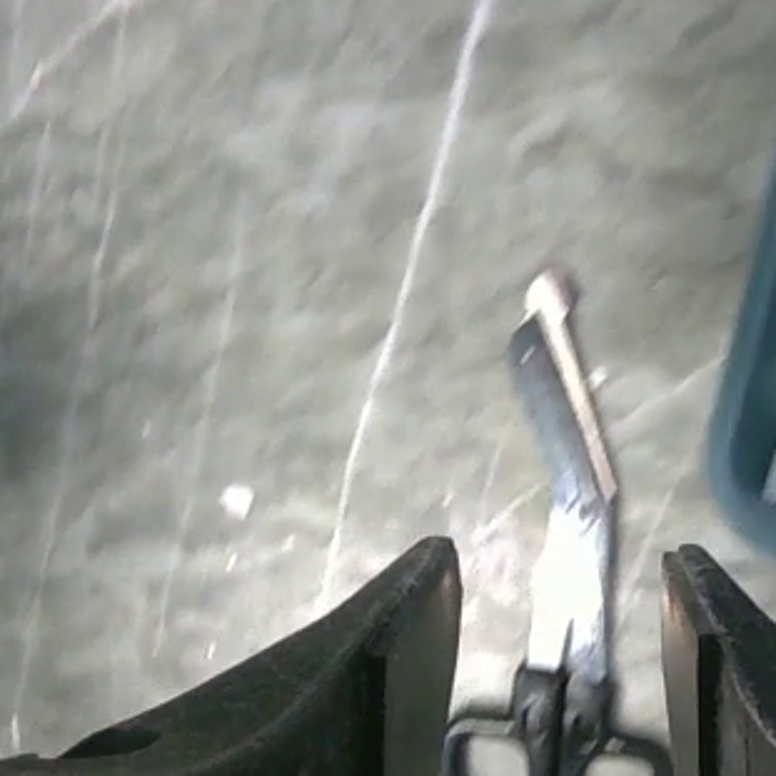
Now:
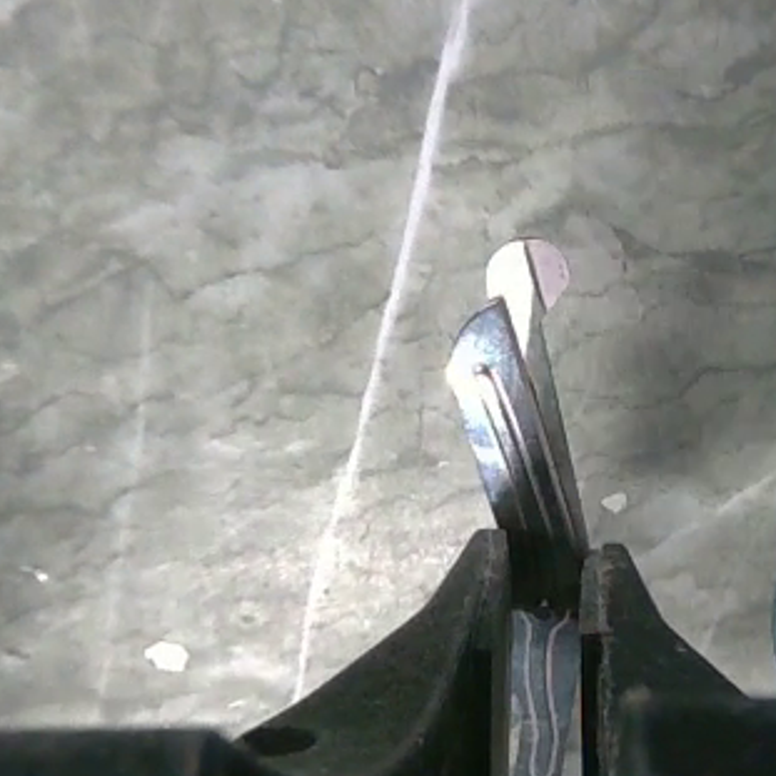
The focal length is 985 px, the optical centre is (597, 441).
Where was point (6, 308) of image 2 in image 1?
[137, 209]
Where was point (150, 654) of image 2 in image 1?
[223, 496]
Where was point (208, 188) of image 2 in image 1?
[293, 117]
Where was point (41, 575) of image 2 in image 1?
[144, 427]
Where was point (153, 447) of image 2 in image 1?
[238, 323]
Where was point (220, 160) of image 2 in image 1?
[304, 96]
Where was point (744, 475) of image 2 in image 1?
[699, 356]
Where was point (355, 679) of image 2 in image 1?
on the gripper
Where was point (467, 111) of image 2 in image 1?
[489, 60]
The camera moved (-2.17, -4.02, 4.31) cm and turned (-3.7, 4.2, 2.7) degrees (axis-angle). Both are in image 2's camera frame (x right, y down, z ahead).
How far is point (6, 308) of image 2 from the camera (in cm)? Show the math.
Same point in image 1: (137, 209)
Lens distortion: too large to triangulate
Depth ≈ 17.7 cm
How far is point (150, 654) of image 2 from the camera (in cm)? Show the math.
Same point in image 1: (223, 496)
Lens distortion: small
Without the rotation = (223, 496) rotated by (3.7, -4.2, -2.7) degrees = (140, 453)
Disparity in y = 453 - 654 = -201 px
Pixels from centre = 453 - 441 = 12 px
Depth = (focal length × move down - pixels from centre × move ahead) / disparity = (985 × (-4.02) - 12 × 4.31) / (-201) = (-3959.7 - 51.72) / (-201) = -4011.42 / (-201) = 20.0 cm
